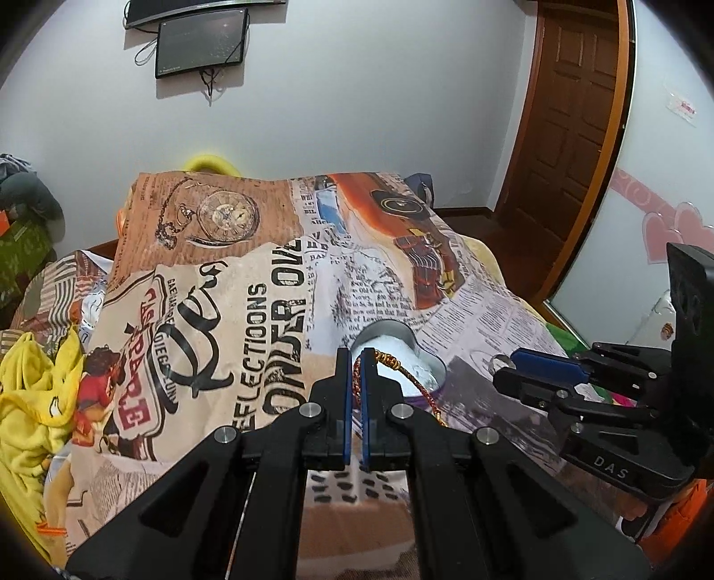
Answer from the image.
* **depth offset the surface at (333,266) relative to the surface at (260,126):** -73cm
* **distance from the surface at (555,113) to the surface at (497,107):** 44cm
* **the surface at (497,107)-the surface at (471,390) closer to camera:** The surface at (471,390)
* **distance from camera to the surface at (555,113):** 122cm
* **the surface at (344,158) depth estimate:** 137cm
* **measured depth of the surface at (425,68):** 115cm
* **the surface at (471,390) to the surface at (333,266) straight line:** 22cm
